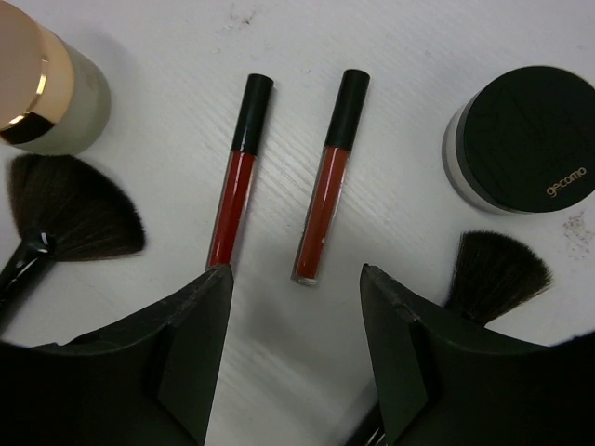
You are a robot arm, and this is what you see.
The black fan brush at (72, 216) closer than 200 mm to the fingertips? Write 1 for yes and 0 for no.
1
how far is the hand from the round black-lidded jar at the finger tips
106 mm.
